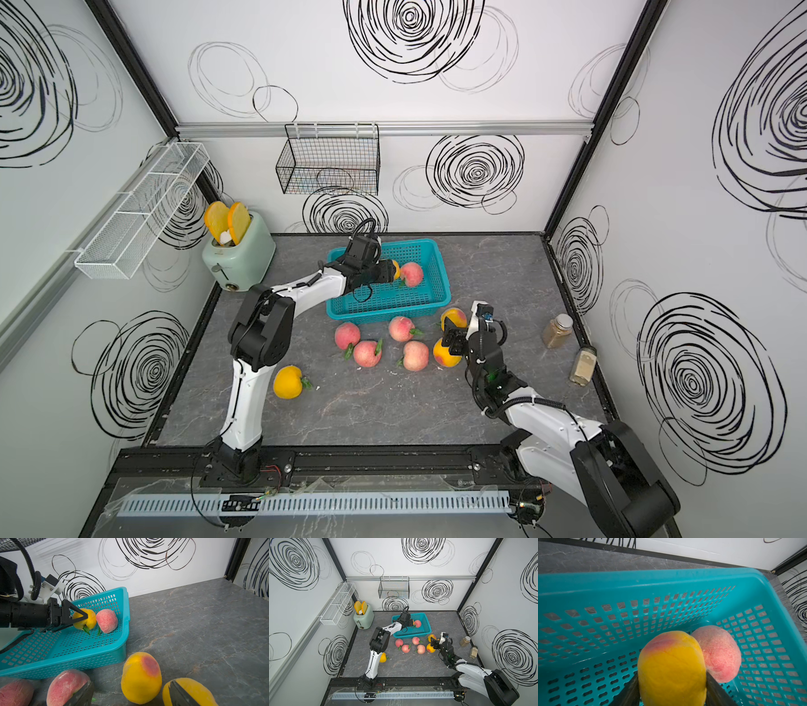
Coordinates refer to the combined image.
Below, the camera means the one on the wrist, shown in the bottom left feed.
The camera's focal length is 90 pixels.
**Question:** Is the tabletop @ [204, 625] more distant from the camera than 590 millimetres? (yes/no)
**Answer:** No

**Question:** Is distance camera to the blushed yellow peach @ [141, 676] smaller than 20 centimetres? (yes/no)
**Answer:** Yes

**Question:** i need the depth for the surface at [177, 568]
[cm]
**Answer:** 45.2

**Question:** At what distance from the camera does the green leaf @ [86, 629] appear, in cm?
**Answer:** 34.2

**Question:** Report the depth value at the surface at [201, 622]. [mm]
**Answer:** 279

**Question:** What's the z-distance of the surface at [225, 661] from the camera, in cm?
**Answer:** 19.3

